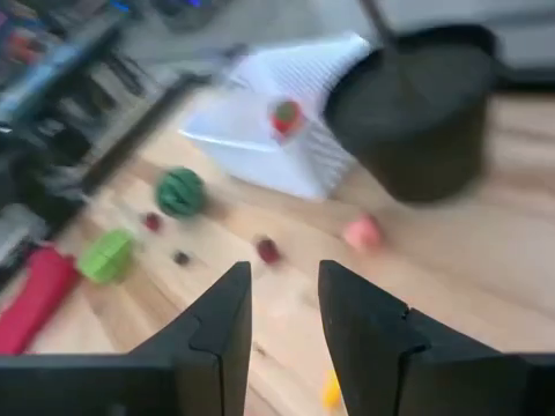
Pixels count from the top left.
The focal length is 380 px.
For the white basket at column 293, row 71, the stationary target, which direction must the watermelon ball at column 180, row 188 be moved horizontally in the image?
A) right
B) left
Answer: A
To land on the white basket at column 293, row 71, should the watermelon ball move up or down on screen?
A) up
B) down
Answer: A
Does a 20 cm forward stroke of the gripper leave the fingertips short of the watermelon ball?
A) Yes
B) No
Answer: A
